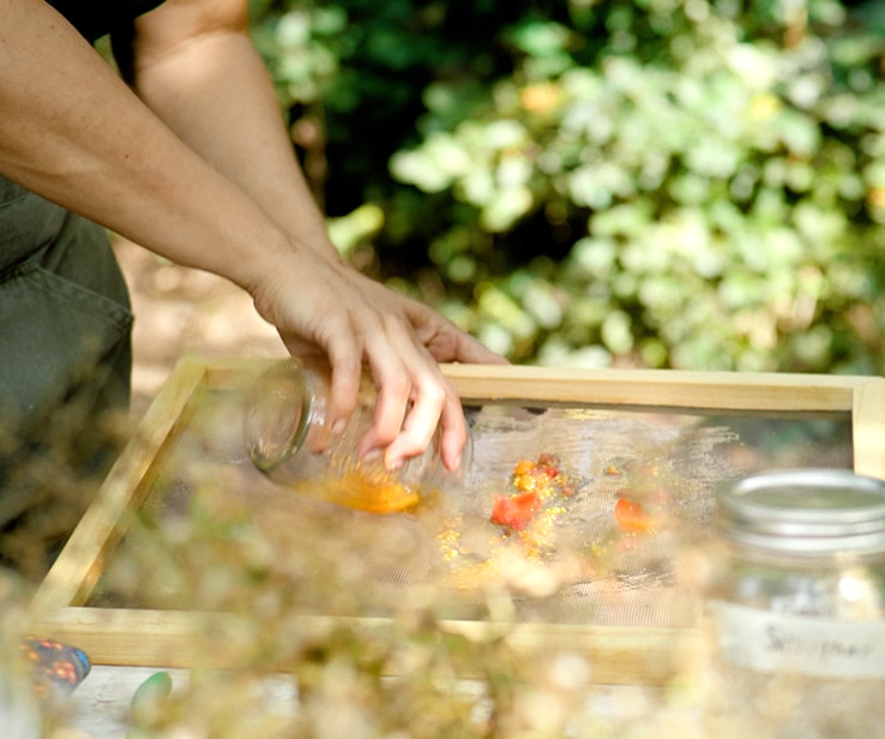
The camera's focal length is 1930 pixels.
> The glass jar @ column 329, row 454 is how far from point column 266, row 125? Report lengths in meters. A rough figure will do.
0.4
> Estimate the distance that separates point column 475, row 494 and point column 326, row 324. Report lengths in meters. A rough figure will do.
0.2
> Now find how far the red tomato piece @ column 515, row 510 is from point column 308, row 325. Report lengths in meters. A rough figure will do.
0.2
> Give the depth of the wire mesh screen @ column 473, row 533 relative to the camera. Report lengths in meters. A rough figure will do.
1.4
